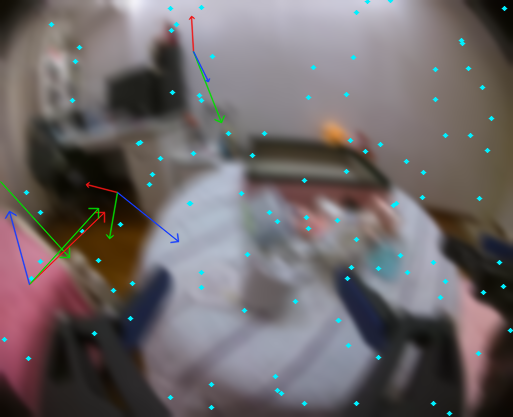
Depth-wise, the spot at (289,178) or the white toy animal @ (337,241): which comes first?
white toy animal @ (337,241)
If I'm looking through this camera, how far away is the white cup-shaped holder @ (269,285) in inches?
6.4
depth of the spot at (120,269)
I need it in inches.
39.6
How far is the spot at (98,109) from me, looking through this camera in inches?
55.3
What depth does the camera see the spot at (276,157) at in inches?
20.0
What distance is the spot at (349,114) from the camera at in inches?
49.7
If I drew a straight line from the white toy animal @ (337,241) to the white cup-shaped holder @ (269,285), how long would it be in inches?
3.3
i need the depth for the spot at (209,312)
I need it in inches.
6.8
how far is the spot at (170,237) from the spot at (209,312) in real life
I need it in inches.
5.1
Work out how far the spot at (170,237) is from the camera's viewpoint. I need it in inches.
10.2
